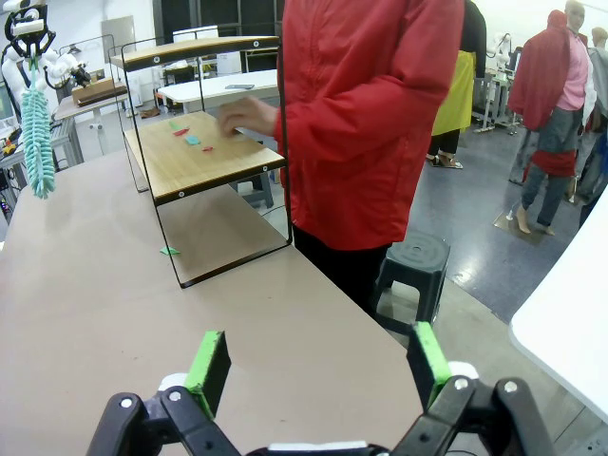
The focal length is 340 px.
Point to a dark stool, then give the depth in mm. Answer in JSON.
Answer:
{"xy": [415, 261], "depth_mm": 1215}

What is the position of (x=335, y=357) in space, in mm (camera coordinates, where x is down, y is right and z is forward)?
(151, 40, 411)

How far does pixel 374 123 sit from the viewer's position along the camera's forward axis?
504 millimetres

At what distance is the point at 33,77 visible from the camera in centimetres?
59.4

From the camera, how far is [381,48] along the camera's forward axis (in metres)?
0.502

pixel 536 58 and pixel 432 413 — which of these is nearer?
pixel 432 413

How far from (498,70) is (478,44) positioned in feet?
5.418

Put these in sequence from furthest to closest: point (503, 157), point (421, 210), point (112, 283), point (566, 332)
1. point (503, 157)
2. point (421, 210)
3. point (112, 283)
4. point (566, 332)

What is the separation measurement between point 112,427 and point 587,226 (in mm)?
949

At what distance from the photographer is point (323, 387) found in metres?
0.376

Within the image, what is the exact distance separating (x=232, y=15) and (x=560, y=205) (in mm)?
6749

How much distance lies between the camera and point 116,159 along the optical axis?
989mm

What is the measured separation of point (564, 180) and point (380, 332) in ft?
6.829

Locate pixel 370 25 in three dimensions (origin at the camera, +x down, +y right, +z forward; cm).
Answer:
(-34.4, 10.9, 47.7)

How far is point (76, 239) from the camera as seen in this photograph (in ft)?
2.055

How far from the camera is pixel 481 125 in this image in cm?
386.8

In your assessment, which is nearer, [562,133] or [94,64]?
[562,133]

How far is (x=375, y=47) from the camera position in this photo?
19.71 inches
